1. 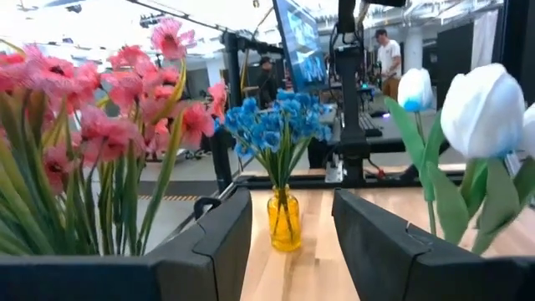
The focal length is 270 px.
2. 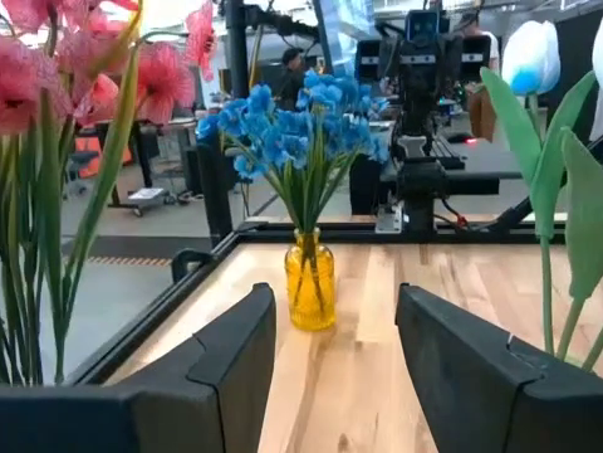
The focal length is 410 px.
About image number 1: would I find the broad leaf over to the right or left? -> Right.
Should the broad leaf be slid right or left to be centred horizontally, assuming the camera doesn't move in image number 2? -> Left.
